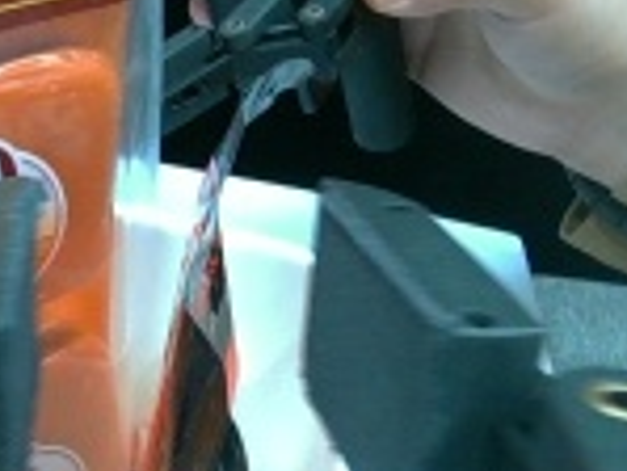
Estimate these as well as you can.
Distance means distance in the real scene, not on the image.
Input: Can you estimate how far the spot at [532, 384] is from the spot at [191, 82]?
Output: 19.5 centimetres
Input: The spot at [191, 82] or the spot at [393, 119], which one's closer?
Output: The spot at [191, 82]
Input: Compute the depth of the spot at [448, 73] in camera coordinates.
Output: 35.3 centimetres
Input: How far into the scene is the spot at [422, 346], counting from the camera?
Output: 8.8 centimetres
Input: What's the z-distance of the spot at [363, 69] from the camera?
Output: 34.7 centimetres
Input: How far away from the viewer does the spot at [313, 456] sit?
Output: 20.9 centimetres
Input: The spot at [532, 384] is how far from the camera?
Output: 8.9 centimetres
